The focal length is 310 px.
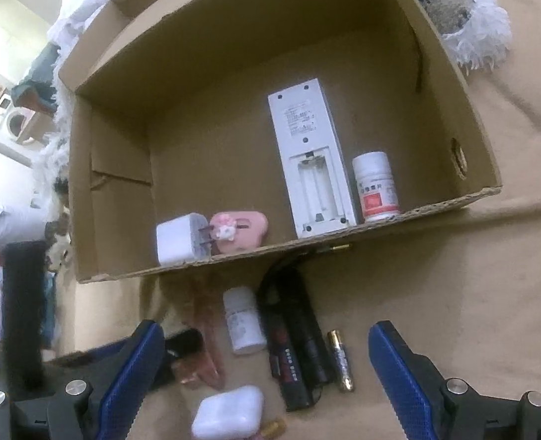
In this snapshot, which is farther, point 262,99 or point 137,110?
point 137,110

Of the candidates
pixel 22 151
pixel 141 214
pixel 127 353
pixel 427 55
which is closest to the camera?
pixel 127 353

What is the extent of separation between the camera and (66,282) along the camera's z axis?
1.283 meters

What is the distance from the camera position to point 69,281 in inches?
49.68

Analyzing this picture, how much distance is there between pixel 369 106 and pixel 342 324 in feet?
0.543

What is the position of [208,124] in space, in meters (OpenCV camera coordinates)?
(-0.060, -0.095, 0.288)

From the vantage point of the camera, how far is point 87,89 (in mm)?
234

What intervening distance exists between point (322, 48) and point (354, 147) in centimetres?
10.3

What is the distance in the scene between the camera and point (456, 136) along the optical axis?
0.146 meters

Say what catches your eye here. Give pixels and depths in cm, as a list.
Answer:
- white pill bottle [375,188]: 19.4 cm
- pink case [244,230]: 24.6 cm
- white charger [182,240]: 25.4 cm
- white earbud case [227,414]: 17.3 cm
- AA battery [342,359]: 17.9 cm
- white remote [311,158]: 22.1 cm

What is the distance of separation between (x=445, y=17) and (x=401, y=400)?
0.984 feet

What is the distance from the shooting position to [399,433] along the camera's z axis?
0.466 feet

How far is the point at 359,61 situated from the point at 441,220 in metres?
0.148

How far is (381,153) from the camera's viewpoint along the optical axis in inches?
7.81

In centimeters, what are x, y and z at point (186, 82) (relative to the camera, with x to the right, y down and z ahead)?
(-8.3, -13.8, 27.5)

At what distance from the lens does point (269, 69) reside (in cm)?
26.4

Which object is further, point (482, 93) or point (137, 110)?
point (137, 110)

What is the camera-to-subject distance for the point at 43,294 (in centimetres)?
13.0
